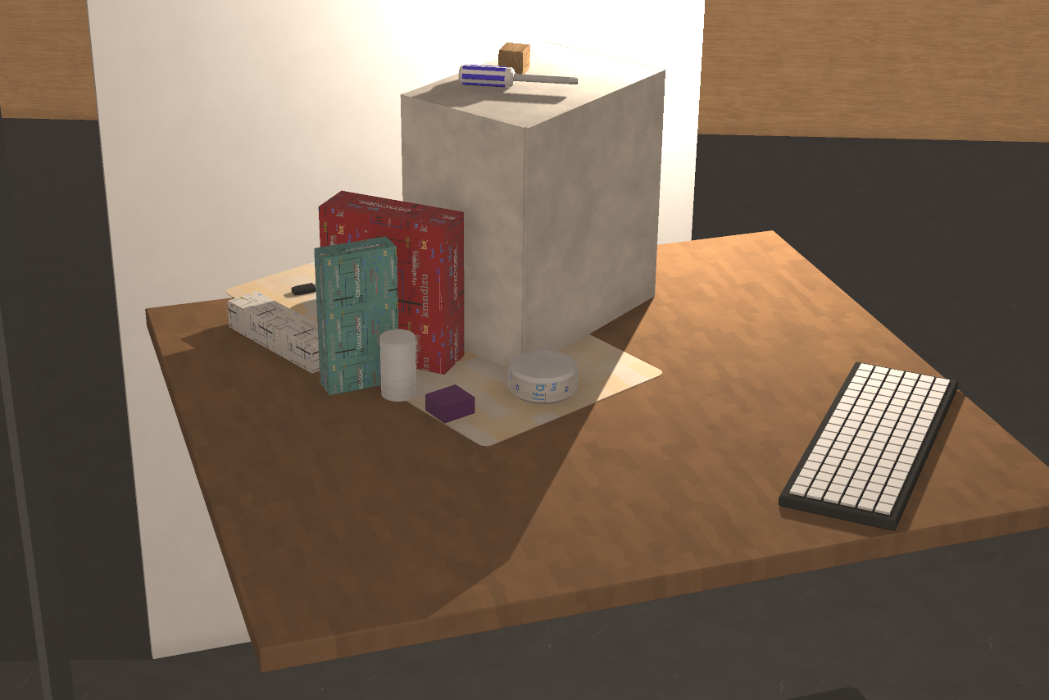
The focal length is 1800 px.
> Measure how far the box at (276, 329) and the plug at (303, 288) are from each other. (Unit: meters) No need to be exact. Number only.
0.2
> Camera-to-screwdriver at (504, 76) range, in meters? No need to be exact. Number only.
2.2
> The screwdriver at (504, 76) is how far from the can at (542, 376), in meters? No need to be exact. Number only.
0.4
